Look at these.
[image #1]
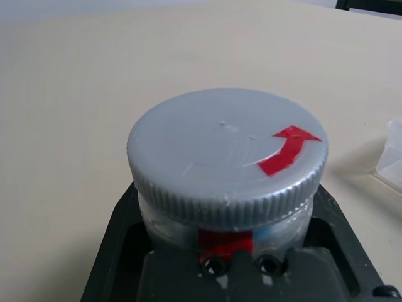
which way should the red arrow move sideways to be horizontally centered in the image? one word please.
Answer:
left
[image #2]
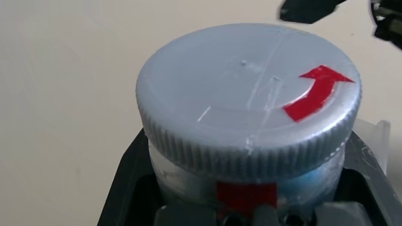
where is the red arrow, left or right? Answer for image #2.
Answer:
right
